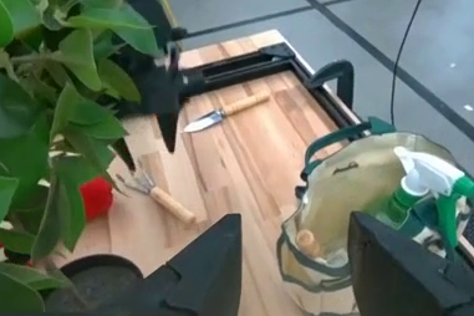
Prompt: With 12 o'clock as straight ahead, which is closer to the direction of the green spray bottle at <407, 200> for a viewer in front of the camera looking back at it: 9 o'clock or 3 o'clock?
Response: 9 o'clock.

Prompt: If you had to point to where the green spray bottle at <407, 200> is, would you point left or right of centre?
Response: Right.

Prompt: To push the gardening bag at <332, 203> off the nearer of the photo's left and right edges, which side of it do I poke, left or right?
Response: Left.

